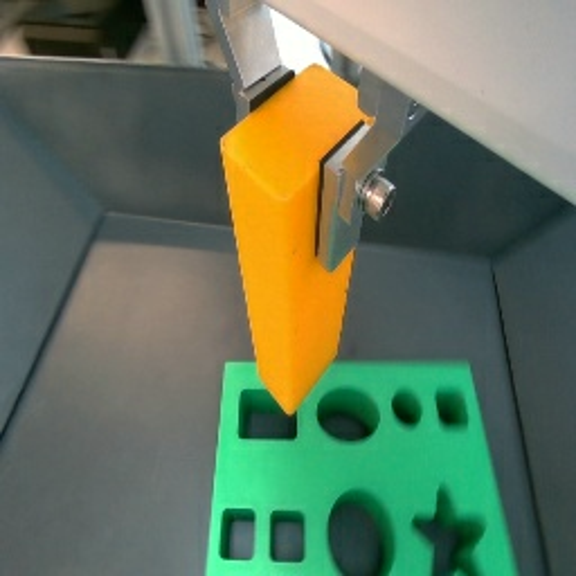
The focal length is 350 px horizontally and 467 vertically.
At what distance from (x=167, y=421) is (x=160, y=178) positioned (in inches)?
8.94

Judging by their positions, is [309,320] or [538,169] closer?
[538,169]

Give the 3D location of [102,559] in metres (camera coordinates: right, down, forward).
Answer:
(-0.161, 0.183, 0.311)

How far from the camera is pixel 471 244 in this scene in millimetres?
426

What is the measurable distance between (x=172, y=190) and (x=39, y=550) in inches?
12.42

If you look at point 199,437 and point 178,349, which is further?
point 178,349

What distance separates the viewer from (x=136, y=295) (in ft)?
1.411

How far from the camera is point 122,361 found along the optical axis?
393mm

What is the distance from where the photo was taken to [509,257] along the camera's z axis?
410mm

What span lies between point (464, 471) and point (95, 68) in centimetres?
47.0

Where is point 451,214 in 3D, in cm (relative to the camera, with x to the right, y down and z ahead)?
(19.9, -6.4, 40.9)

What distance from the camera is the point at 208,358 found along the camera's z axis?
39.1 centimetres

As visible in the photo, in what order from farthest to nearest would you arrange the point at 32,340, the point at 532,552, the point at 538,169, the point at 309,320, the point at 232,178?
1. the point at 32,340
2. the point at 532,552
3. the point at 309,320
4. the point at 232,178
5. the point at 538,169

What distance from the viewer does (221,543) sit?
27.6 centimetres

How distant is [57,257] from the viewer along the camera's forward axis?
433 mm

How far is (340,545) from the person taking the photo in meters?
0.309

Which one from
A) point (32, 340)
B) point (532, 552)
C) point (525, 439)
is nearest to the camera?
point (532, 552)

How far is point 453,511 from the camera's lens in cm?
28.0

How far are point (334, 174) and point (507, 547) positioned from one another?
0.280 metres

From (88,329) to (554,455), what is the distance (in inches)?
19.28

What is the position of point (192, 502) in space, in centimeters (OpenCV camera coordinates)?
(-8.4, 15.2, 32.9)

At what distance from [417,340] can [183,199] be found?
0.317 meters

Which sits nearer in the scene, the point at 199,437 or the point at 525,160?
the point at 525,160
